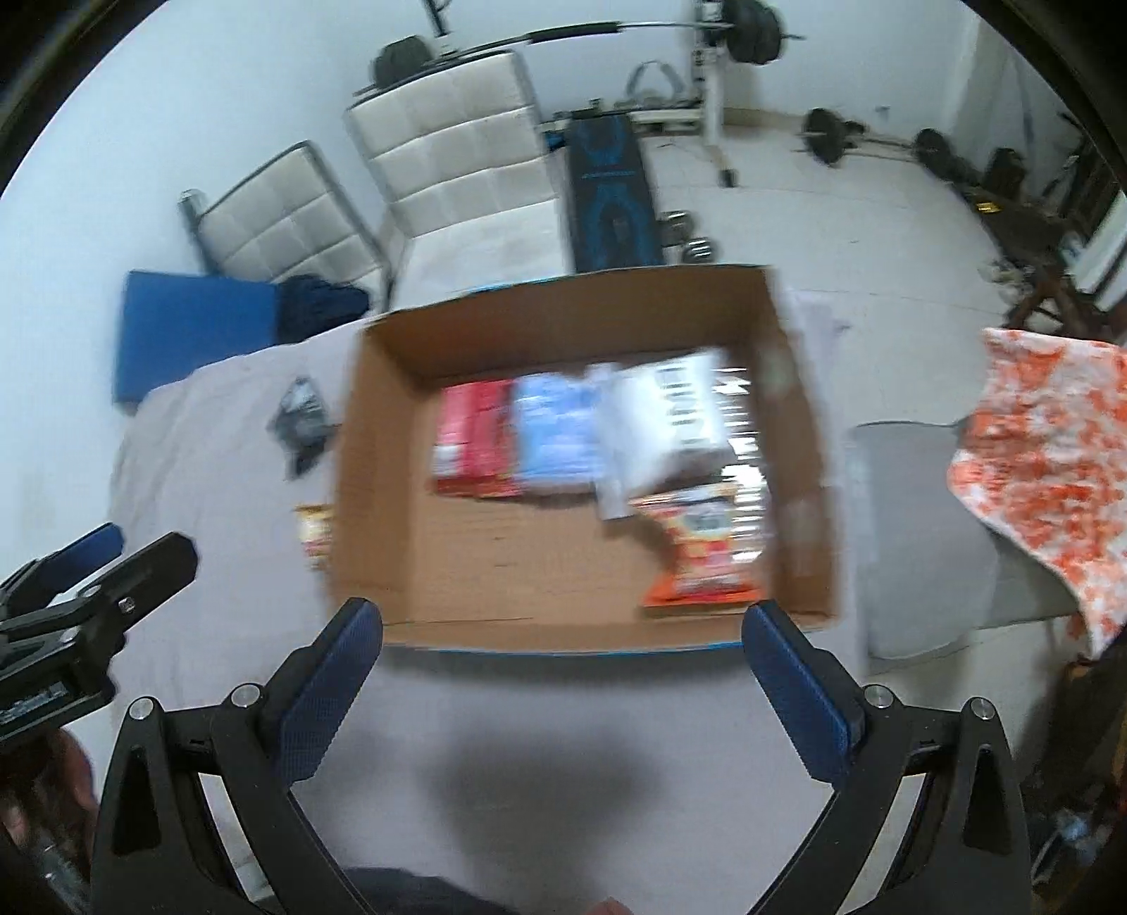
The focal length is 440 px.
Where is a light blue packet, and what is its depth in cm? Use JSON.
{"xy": [557, 430], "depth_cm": 33.9}
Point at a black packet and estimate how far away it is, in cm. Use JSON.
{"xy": [301, 423], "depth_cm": 43.5}
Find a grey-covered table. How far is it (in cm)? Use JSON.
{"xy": [564, 711], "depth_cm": 30.9}
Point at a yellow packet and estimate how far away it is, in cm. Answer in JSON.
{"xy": [315, 533], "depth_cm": 36.2}
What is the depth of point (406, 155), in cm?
73.0
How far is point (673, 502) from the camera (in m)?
0.30
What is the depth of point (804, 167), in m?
1.33
